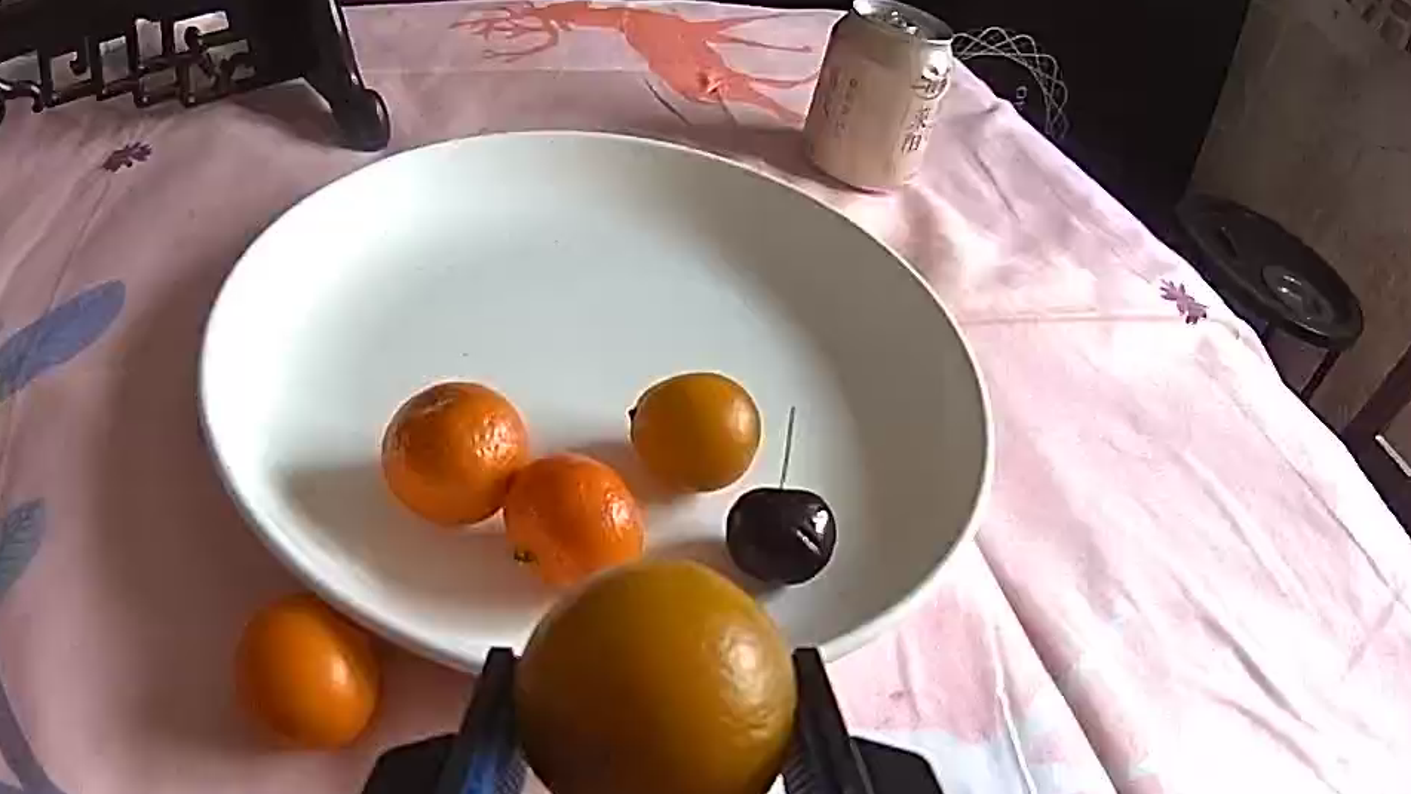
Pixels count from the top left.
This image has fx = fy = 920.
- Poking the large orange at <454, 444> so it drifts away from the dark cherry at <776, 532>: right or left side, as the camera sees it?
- Right.
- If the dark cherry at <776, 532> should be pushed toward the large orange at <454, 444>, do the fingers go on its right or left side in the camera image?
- Right.
